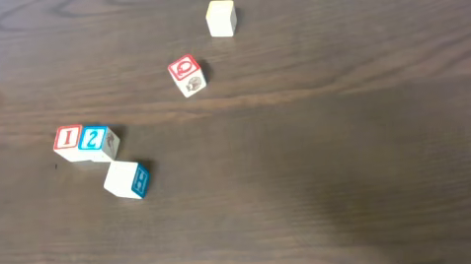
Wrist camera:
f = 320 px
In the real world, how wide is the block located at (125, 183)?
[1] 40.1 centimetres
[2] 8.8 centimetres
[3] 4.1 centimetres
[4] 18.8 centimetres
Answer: 3
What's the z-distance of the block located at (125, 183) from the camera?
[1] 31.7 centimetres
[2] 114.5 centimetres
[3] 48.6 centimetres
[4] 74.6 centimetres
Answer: 1
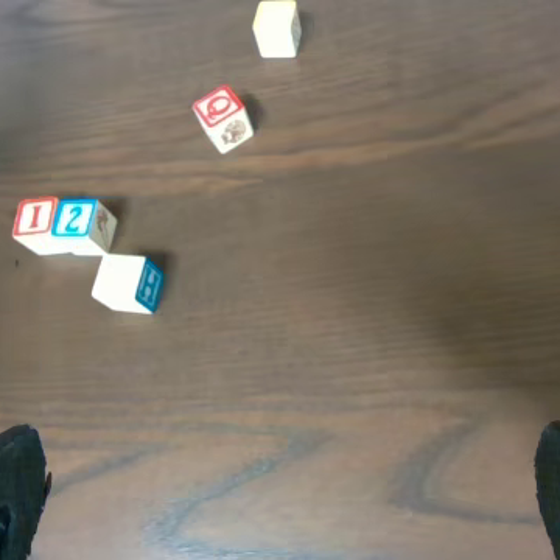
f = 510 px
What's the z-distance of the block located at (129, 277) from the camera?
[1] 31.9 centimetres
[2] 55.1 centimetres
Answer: 1
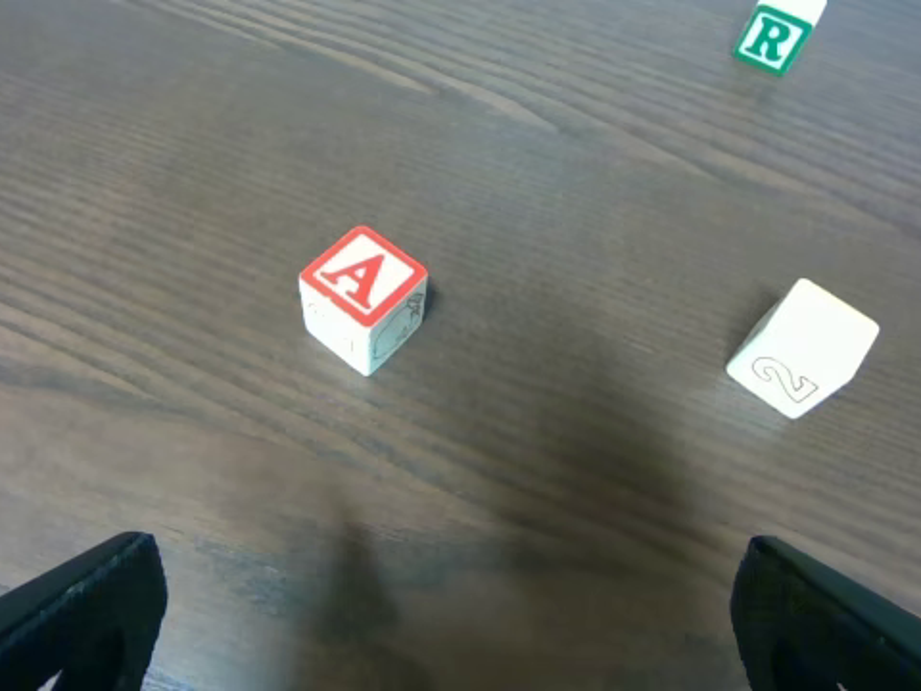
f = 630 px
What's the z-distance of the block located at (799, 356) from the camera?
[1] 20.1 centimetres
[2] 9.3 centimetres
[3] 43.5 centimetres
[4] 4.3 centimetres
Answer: 1
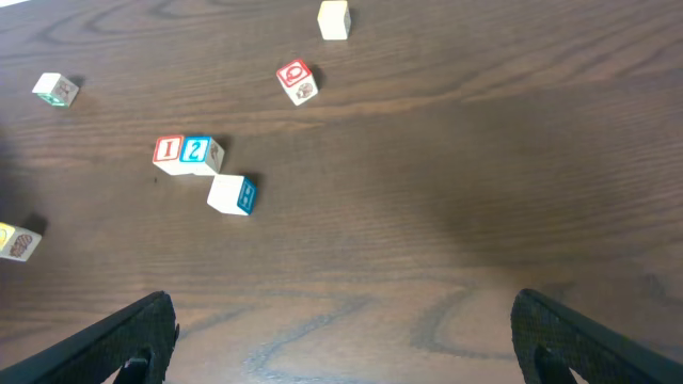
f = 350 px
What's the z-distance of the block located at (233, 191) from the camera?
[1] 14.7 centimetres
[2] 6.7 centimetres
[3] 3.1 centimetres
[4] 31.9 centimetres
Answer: 4
